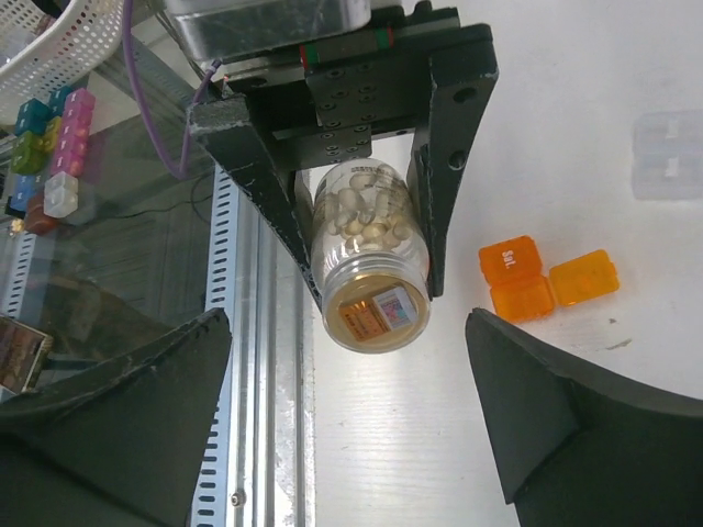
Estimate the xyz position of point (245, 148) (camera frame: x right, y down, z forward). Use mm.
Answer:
(-37, -40, 146)

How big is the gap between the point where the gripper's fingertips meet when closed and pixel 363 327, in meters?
0.010

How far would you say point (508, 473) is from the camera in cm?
11.1

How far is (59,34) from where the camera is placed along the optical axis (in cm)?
61.5

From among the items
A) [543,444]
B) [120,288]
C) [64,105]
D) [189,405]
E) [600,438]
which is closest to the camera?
[600,438]

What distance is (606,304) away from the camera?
29.2 cm

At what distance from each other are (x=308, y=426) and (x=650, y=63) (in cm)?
39.6

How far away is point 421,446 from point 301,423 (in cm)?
10.5

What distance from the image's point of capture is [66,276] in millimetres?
561

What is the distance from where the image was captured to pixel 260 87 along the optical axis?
148 mm

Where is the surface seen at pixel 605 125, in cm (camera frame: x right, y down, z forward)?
(19.5, -10.9, 32.6)

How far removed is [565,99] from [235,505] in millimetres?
435

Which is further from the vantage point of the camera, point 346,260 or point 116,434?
point 346,260

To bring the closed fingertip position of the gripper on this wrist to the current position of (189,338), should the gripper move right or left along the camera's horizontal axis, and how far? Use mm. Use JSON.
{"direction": "left", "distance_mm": 41}

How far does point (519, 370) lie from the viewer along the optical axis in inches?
4.09

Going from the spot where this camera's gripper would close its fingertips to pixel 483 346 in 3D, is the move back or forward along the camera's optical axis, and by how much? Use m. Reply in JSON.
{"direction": "back", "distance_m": 0.018}

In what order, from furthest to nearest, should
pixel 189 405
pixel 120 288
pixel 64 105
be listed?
pixel 64 105, pixel 120 288, pixel 189 405

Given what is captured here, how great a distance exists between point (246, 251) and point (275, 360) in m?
0.119

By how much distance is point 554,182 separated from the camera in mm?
330

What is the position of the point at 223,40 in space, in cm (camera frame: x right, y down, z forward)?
(-2.7, -4.7, 8.8)

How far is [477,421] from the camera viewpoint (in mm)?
305

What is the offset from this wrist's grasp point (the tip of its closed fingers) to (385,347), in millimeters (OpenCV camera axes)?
(14, 13, 14)

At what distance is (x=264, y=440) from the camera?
14.62 inches

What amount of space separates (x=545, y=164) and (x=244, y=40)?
0.306 meters

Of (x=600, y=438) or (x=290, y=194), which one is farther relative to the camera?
(x=290, y=194)

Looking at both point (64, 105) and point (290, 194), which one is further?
point (64, 105)

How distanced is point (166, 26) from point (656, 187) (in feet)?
2.308
